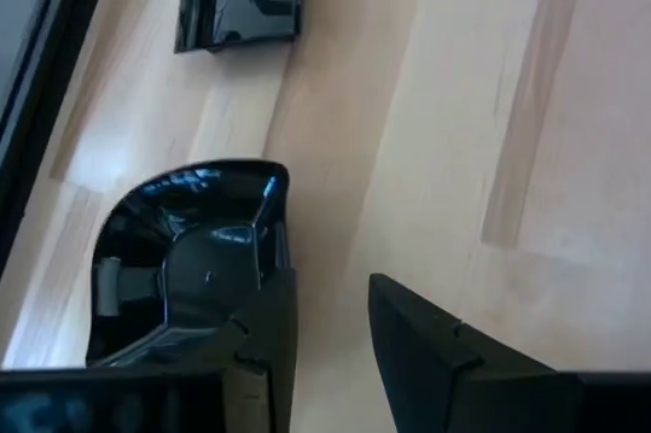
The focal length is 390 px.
**How far are the gripper fingertips from the rounded black mini plate at pixel (195, 241)?**
3.1 inches

